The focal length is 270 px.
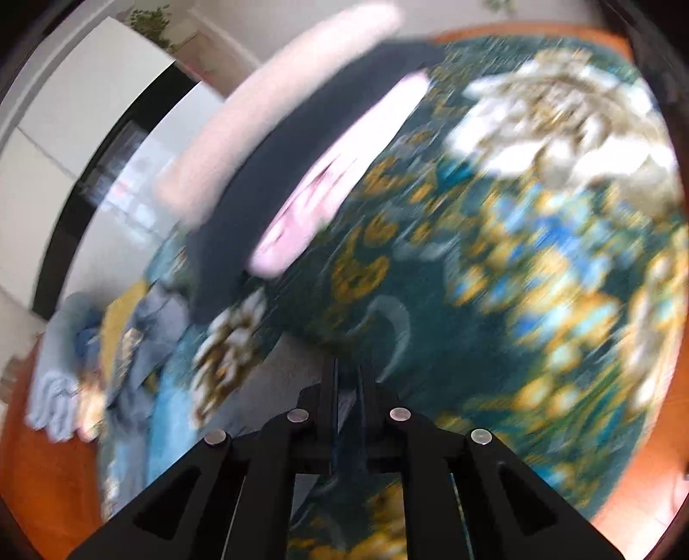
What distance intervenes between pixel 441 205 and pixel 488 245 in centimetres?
4.4

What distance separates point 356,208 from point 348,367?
0.12 metres

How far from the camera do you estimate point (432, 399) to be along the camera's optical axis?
4.15 inches

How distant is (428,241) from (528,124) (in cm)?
12.9

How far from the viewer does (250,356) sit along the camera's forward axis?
0.20 meters

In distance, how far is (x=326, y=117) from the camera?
0.17 m

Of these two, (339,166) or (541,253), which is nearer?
(541,253)

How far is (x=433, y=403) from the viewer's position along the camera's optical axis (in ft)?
0.34

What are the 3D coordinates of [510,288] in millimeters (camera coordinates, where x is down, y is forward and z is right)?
(-4, 104, 76)

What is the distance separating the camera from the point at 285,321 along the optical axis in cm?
19.0

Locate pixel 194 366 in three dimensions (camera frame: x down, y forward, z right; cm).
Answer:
(8.1, 26.4, -17.2)

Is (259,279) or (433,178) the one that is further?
(259,279)

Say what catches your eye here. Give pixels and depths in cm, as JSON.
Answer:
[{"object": "rug", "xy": [474, 267], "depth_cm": 11.9}]

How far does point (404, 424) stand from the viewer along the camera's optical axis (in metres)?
0.07

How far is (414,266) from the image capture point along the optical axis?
0.467 feet

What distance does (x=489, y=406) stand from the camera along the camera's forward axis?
0.09 meters

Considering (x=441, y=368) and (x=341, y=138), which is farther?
(x=341, y=138)
